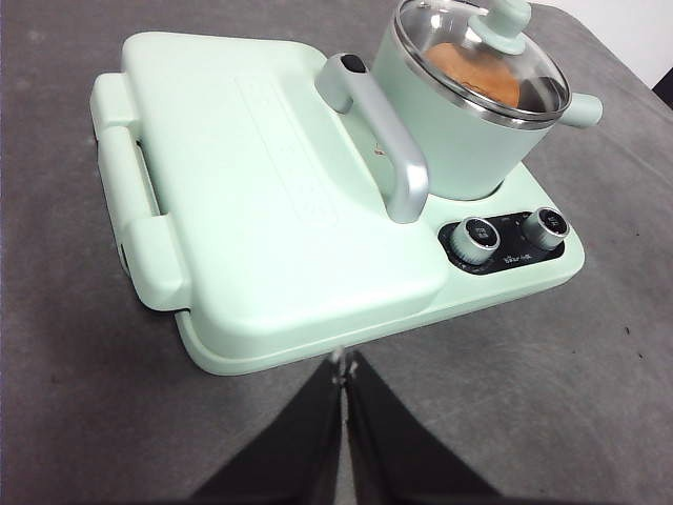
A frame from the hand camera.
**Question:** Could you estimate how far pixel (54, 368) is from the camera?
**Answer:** ~27.8 cm.

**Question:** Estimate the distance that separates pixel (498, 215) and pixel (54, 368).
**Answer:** ~34.1 cm.

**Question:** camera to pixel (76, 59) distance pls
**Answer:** ~43.1 cm.

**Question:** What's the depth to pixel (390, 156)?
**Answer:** ~30.5 cm.

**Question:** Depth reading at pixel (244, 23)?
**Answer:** ~55.9 cm.

